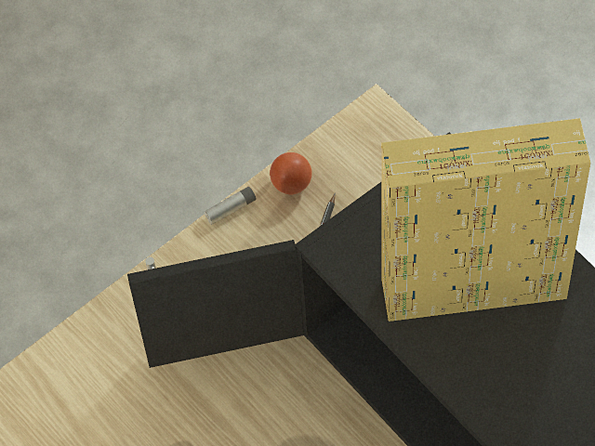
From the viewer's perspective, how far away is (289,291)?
7.621 feet

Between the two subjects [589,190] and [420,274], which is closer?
[420,274]

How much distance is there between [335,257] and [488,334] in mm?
204

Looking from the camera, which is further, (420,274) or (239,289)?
(239,289)

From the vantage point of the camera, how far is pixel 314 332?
7.948ft

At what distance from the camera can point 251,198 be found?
99.43 inches

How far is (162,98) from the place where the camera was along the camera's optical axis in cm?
340.5

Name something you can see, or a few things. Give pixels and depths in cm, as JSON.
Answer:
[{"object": "ball", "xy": [290, 173], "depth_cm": 249.9}, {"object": "battery", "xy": [230, 205], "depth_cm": 251.6}]

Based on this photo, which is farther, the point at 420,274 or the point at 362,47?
the point at 362,47

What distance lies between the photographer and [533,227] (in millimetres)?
2034

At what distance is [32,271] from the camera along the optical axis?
3.233 m

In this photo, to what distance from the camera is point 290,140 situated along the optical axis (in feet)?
10.986

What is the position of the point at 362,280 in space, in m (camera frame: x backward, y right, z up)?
(-2.213, 0.076, -0.067)

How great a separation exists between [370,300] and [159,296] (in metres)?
0.260

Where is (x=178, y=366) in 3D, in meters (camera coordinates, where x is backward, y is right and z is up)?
(-2.419, -0.152, -0.184)

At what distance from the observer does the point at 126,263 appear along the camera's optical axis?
323.4 centimetres

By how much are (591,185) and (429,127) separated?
0.304 m

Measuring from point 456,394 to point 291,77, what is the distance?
1.377 meters
